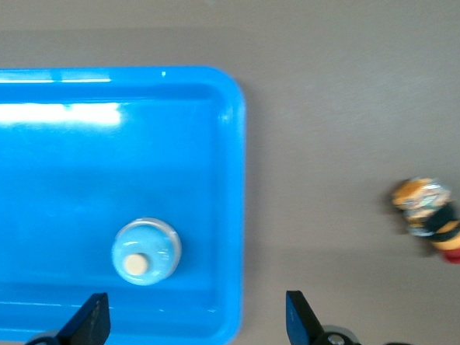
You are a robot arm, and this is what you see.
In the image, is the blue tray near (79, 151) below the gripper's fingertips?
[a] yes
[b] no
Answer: b
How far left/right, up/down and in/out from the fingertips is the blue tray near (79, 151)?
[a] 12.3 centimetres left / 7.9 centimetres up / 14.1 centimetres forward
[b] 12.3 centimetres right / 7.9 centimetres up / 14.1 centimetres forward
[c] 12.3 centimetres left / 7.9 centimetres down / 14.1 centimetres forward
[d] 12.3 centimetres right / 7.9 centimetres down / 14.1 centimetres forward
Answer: a
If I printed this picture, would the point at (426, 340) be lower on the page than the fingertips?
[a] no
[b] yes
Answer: b
